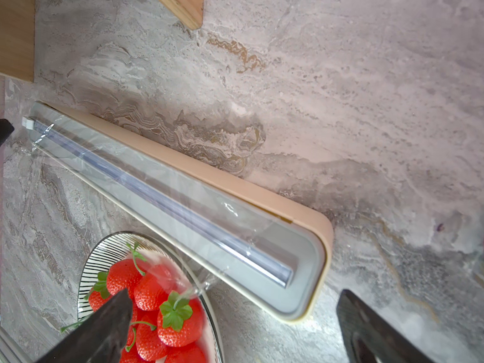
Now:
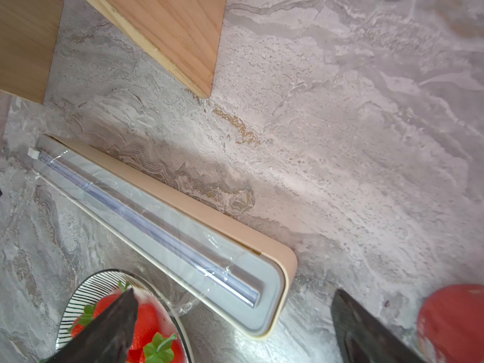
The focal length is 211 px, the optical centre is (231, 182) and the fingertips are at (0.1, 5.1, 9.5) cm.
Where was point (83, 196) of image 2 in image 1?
[83, 166]
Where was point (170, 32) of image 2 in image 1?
out of view
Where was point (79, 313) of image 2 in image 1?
[93, 282]
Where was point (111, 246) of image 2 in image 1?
[119, 214]
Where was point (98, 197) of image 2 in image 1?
[96, 166]
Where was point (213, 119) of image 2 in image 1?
[208, 51]
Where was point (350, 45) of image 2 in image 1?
out of view
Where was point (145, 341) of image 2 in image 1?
[161, 300]
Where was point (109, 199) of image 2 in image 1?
[108, 167]
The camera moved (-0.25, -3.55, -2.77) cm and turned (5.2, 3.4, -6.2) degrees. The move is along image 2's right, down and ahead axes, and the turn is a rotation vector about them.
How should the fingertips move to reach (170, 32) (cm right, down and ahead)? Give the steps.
Same point in image 1: out of view, so can't triangulate
Depth ≈ 18.3 cm
Right of the camera ≈ -5.3 cm
Down from the camera ≈ -12.1 cm
From the fingertips = (right, down, depth) − fingertips = (-5.3, -12.1, 18.3) − (0.1, 5.1, 9.5) = (-5.4, -17.2, 8.8) cm
Would the fingertips close on that exact spot? no
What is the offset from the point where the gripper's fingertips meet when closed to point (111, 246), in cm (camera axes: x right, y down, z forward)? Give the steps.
Same point in image 1: (119, 214)
Lens distortion: small, but non-square pixels can throw off triangulation
Depth ≈ 29.2 cm
Right of the camera ≈ -16.6 cm
Down from the camera ≈ 8.2 cm
From the fingertips = (right, down, depth) − fingertips = (-16.6, 8.2, 29.2) − (0.1, 5.1, 9.5) = (-16.7, 3.1, 19.7) cm
Would the fingertips close on that exact spot? no
